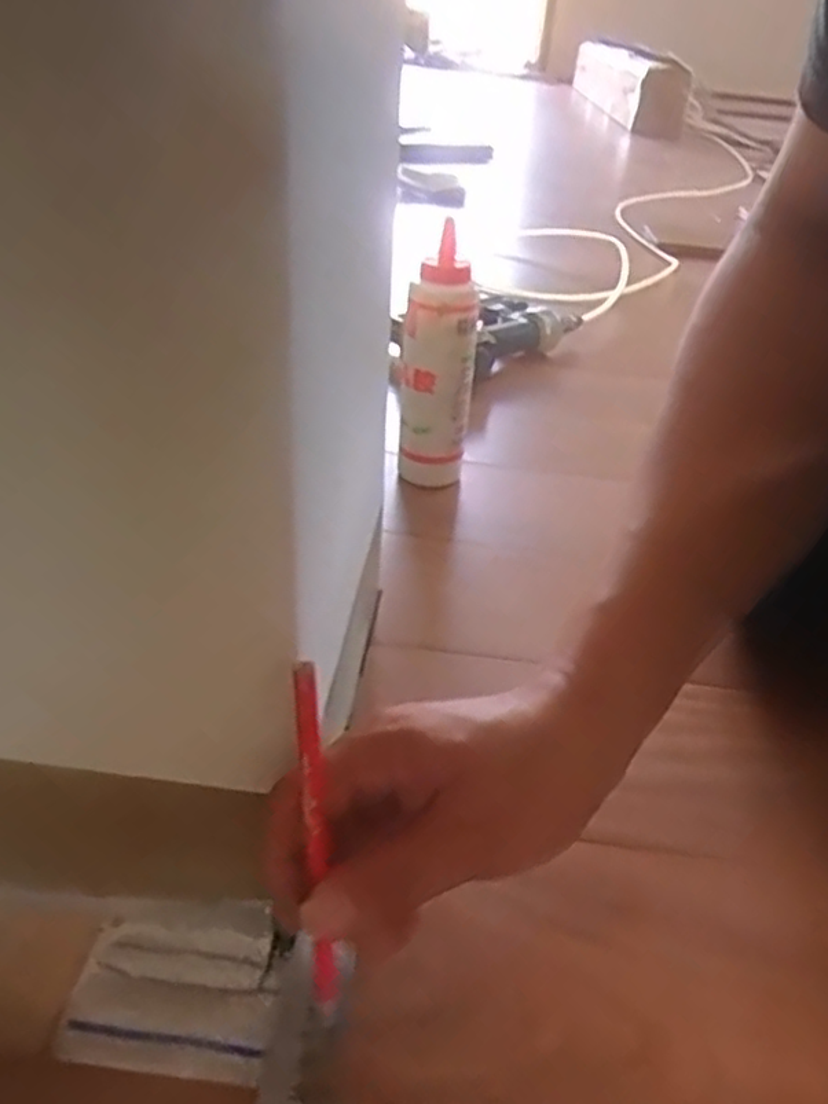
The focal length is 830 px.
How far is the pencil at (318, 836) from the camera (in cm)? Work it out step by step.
Edges: (304, 662), (327, 1010)
True size parallel to the image plane ≈ 11.7 cm
Size in pixels = √((327 - 304)² + (1010 - 662)²) = 349 px
Depth = focal length × true size / size in pixels = 830 × 11.7 / 349 = 27.8 cm
